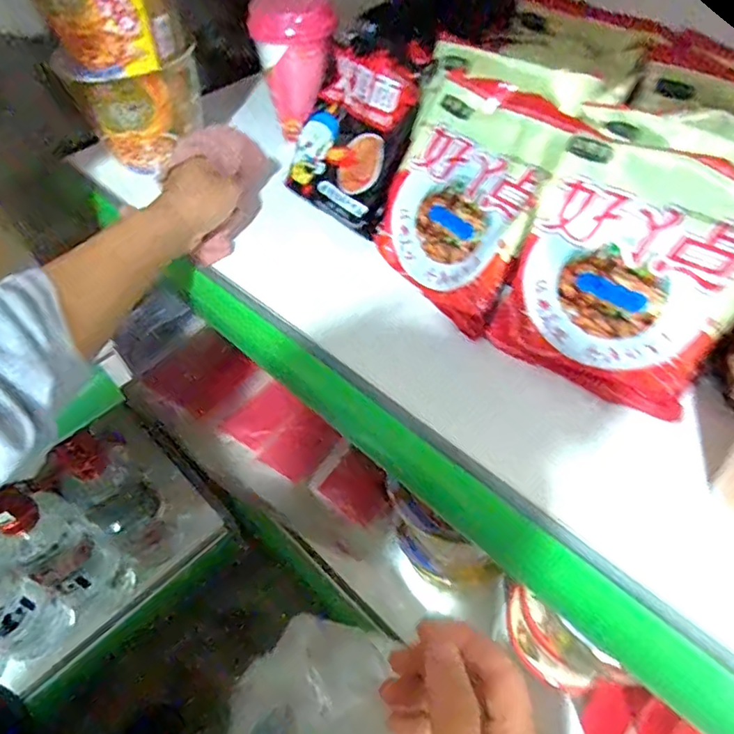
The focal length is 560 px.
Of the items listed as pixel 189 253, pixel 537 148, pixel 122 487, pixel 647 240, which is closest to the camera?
pixel 647 240

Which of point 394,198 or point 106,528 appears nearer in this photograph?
point 394,198

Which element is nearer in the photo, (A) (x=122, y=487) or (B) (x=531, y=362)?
(B) (x=531, y=362)

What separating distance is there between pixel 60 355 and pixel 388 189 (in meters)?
0.27

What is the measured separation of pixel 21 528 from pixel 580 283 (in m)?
0.52

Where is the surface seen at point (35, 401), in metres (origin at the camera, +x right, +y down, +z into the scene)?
(-0.187, 0.019, 0.313)

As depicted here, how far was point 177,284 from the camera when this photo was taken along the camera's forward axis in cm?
47.3

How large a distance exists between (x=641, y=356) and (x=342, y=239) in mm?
465

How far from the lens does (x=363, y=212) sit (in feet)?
1.56

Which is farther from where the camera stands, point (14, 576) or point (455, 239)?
point (14, 576)

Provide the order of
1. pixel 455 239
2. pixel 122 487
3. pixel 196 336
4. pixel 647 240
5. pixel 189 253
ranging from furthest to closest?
pixel 122 487 > pixel 196 336 > pixel 189 253 > pixel 455 239 > pixel 647 240

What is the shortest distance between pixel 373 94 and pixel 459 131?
0.322 ft

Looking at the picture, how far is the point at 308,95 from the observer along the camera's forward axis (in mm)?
554

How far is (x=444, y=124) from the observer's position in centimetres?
42.0

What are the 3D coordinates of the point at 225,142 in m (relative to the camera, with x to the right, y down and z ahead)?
(-0.122, -0.194, 0.479)

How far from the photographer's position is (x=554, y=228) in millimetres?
348

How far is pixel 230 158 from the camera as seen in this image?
1.591ft

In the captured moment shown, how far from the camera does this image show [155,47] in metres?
0.49

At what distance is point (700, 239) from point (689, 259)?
12 millimetres

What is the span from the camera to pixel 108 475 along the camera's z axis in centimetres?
57.6

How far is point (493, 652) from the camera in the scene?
0.27 metres

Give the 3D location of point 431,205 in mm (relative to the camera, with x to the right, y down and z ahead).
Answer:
(49, -123, 423)

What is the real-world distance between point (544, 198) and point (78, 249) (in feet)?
1.03
